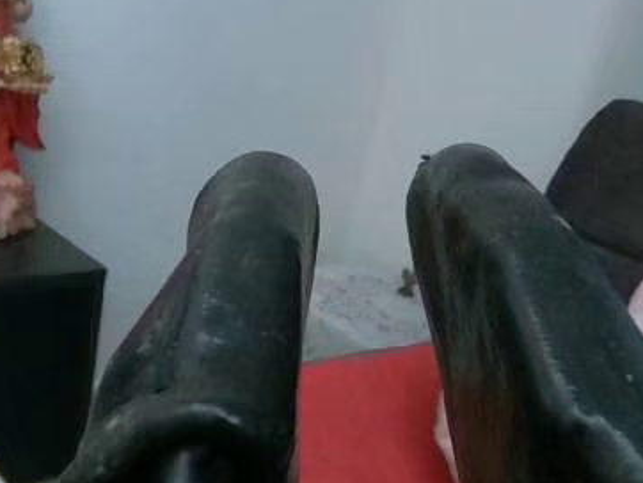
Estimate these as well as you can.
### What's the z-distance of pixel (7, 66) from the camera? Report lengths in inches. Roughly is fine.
41 inches.

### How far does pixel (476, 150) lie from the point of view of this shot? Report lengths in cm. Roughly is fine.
9 centimeters.

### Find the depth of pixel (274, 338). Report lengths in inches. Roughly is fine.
3 inches.

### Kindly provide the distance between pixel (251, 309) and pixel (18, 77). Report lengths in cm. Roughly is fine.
109 centimeters.

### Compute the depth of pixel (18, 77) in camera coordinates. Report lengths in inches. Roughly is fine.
41 inches.

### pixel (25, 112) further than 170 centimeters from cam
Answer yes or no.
No.

